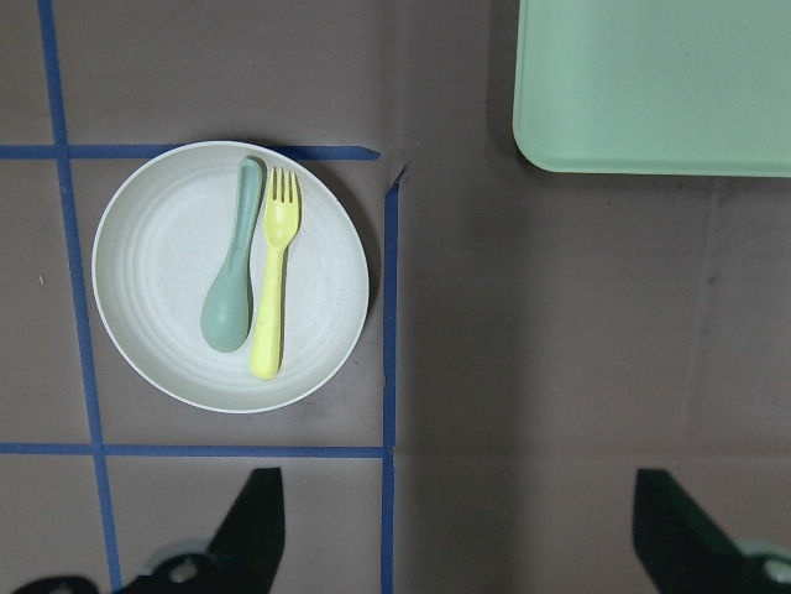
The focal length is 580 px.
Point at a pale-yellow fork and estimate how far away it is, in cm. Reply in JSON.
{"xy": [273, 291], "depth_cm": 43.9}
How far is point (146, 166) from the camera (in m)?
0.40
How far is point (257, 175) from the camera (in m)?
0.41
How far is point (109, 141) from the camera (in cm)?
42.5
